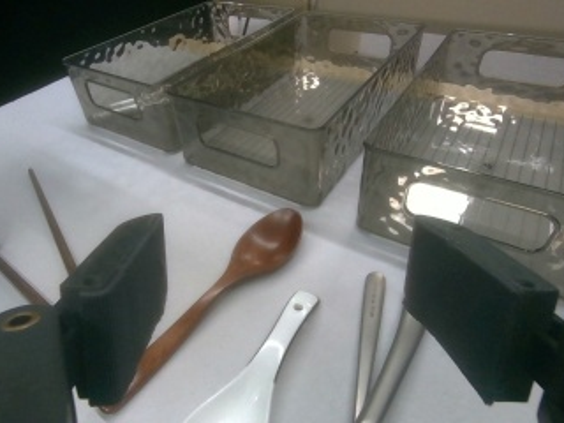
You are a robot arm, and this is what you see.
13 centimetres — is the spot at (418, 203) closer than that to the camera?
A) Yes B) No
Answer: B
